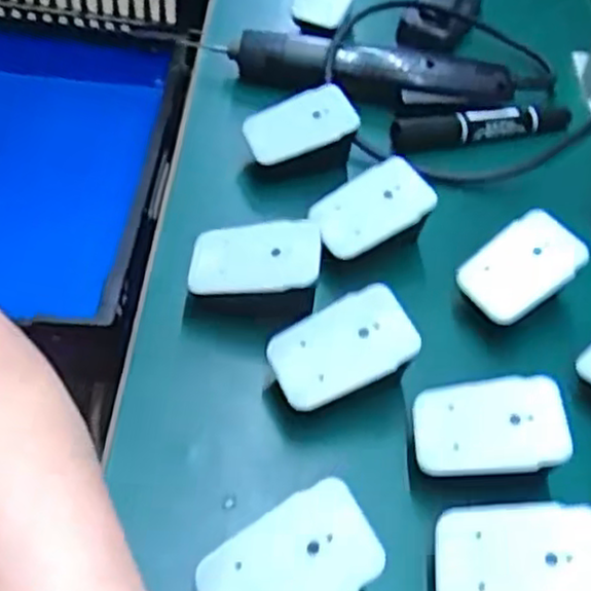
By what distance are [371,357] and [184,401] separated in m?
0.10

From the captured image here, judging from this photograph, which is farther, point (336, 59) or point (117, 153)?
point (117, 153)

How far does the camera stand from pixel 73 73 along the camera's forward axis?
3.120 feet

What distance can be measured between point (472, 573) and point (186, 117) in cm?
37.8

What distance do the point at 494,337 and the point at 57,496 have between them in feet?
0.82

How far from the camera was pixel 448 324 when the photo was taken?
0.43m

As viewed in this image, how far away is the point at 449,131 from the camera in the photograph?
510 mm

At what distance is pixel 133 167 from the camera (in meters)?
1.02

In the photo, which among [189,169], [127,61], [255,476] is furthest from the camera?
[127,61]

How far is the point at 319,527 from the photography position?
0.31 meters

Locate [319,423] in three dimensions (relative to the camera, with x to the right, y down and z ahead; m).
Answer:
(0.012, 0.064, 0.381)

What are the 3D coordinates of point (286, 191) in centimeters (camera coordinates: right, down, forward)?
(-0.6, -6.9, 49.5)

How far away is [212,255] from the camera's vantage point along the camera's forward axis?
403 millimetres

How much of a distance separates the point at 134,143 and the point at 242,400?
2.279ft

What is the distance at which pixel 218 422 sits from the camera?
0.38 metres

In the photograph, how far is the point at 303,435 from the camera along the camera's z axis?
376 millimetres

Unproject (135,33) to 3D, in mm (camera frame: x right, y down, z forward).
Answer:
(-194, -317, 908)

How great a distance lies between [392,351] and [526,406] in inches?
2.65

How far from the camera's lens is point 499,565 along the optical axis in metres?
0.31

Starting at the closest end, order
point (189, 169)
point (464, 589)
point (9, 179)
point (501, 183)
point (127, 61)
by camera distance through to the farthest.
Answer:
1. point (464, 589)
2. point (501, 183)
3. point (189, 169)
4. point (127, 61)
5. point (9, 179)

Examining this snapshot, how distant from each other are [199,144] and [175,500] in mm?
276

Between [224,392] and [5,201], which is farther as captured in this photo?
[5,201]

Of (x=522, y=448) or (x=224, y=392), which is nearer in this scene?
(x=522, y=448)
